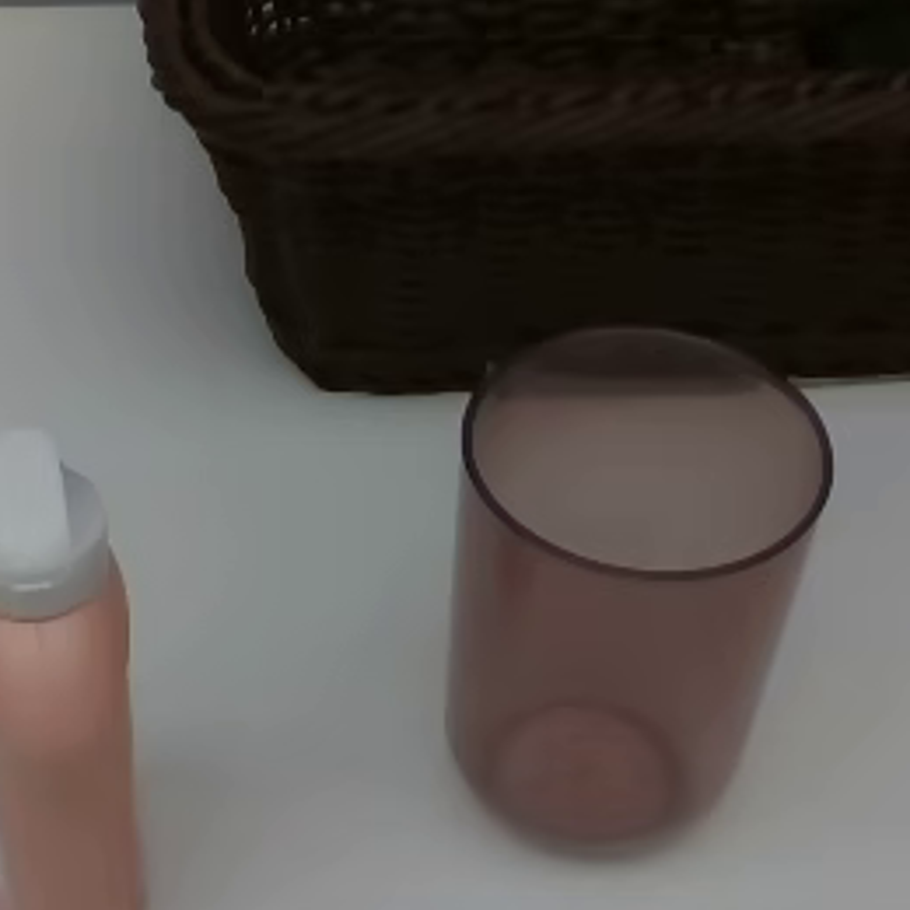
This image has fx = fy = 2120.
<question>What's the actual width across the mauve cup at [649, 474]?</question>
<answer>Roughly 0.064 m</answer>
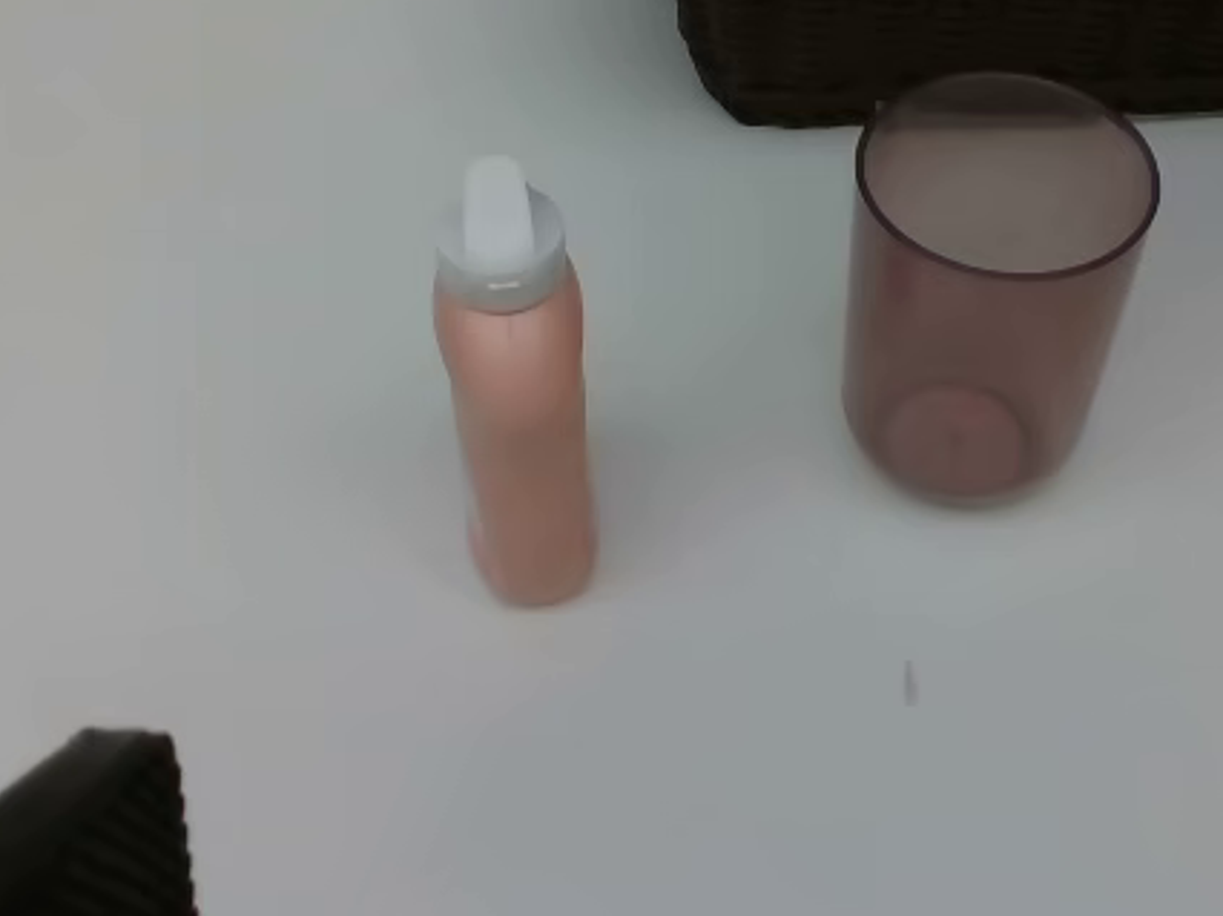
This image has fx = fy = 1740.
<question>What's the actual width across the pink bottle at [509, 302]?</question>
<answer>Roughly 0.029 m</answer>
